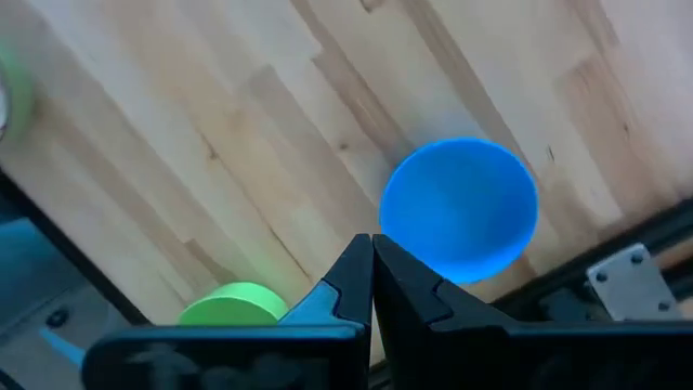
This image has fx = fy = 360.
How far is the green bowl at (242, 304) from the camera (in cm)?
32.5
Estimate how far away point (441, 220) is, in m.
0.312
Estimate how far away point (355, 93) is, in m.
0.294
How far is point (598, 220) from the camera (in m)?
0.307
